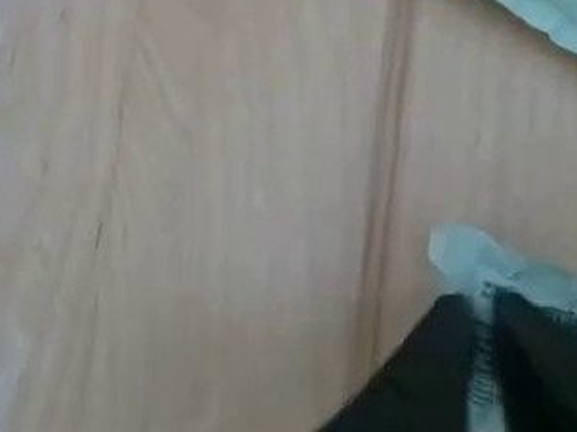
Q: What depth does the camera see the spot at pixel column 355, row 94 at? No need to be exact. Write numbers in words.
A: One hundred nine millimetres
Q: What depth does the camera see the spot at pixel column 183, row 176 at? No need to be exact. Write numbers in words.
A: One hundred fifteen millimetres
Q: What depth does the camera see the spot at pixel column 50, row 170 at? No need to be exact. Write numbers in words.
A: One hundred twenty millimetres
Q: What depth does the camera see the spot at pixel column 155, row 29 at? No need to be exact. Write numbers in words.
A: One hundred sixteen millimetres
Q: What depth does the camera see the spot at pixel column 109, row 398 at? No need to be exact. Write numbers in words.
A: One hundred seventeen millimetres
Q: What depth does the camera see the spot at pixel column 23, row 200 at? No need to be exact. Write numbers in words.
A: One hundred twenty-one millimetres
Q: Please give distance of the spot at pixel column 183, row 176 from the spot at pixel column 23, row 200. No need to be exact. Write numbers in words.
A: Twenty-nine millimetres
